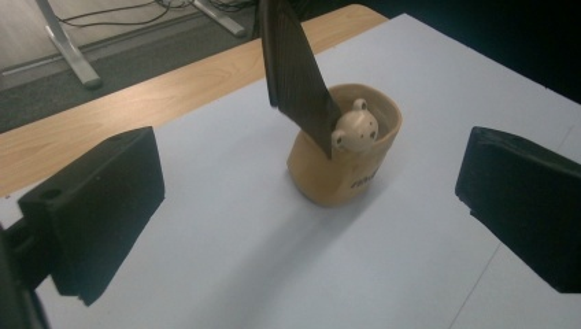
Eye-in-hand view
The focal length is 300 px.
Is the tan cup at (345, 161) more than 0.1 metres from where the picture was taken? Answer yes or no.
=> Yes
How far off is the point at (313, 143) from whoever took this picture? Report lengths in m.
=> 0.226 metres
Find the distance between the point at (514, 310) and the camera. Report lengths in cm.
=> 22.8 centimetres
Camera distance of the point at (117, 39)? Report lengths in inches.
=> 55.5 inches
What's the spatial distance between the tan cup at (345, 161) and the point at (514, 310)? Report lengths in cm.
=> 17.7 centimetres
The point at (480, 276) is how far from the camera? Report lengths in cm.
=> 24.1 centimetres
